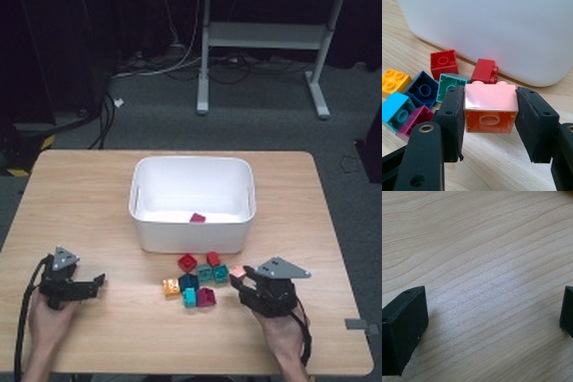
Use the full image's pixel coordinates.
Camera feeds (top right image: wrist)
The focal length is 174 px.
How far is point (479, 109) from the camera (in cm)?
9.8
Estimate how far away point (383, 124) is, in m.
0.171
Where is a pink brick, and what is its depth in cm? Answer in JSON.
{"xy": [490, 108], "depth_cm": 9.8}
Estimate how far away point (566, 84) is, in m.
0.203
